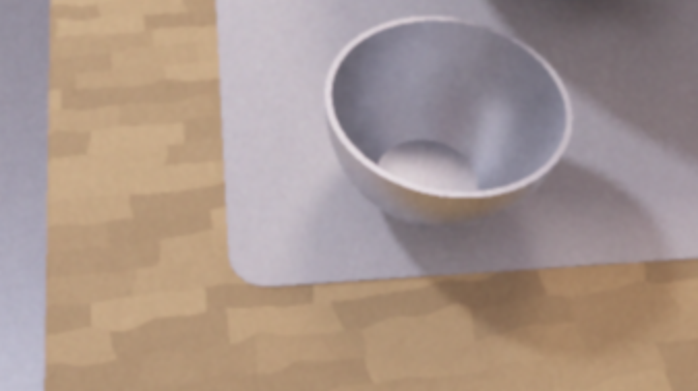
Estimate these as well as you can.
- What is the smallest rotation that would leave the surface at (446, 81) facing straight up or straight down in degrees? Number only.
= 63
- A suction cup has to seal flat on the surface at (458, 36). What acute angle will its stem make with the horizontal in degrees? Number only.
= 6
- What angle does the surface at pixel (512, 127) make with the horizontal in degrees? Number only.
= 61
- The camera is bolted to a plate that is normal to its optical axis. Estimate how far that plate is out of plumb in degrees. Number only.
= 53
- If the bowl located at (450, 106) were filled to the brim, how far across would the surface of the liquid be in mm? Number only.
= 81
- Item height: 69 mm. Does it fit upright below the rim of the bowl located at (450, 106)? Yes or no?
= No
